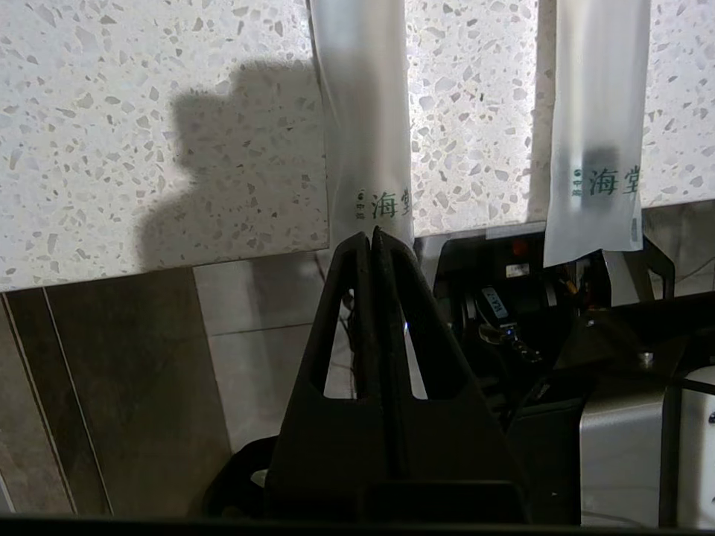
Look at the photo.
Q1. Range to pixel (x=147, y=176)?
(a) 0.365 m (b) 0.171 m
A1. (b) 0.171 m

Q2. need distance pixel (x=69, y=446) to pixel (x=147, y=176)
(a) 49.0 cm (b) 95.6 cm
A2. (a) 49.0 cm

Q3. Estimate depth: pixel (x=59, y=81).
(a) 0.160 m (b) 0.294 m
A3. (a) 0.160 m

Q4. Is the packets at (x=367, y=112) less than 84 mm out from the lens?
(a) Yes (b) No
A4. (b) No

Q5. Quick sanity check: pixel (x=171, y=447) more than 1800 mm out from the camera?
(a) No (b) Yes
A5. (a) No

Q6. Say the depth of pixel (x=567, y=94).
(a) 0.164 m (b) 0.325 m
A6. (a) 0.164 m

